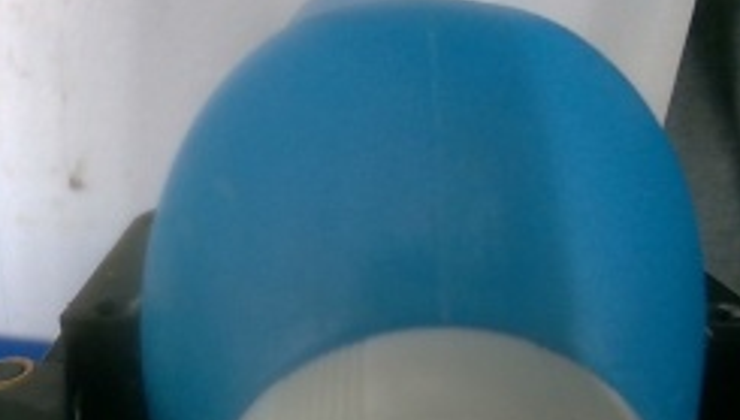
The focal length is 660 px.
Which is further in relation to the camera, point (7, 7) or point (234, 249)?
point (7, 7)

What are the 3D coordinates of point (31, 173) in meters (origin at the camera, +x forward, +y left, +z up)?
(0.287, 0.154, 0.016)

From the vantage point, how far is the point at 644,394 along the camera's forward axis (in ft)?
0.236

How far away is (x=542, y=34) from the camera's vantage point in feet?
0.264

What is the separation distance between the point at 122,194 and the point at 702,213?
0.325m

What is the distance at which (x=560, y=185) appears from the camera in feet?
0.237

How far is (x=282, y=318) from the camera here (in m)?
0.069

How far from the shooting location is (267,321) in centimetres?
6.9

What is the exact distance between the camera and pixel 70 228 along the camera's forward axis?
296 mm

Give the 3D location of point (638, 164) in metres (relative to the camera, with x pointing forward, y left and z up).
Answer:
(0.076, -0.030, 0.005)

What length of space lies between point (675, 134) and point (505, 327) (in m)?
0.375

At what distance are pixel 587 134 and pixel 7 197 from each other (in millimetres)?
288

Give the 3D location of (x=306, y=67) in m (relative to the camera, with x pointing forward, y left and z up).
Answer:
(0.076, 0.008, 0.016)

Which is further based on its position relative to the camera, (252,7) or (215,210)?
(252,7)

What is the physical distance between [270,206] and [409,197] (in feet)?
0.050

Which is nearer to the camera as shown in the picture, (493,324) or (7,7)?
(493,324)

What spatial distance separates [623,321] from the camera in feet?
0.235

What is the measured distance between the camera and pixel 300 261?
0.229ft

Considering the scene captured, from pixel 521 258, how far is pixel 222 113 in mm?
38

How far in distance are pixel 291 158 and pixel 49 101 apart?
0.805 ft

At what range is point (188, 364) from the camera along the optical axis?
0.240 ft
